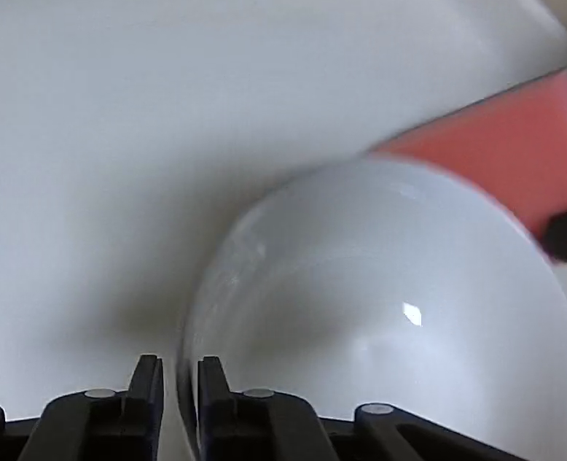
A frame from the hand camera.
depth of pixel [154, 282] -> 24.1cm
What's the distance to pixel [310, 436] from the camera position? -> 8.5cm
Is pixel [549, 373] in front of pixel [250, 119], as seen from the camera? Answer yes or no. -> Yes
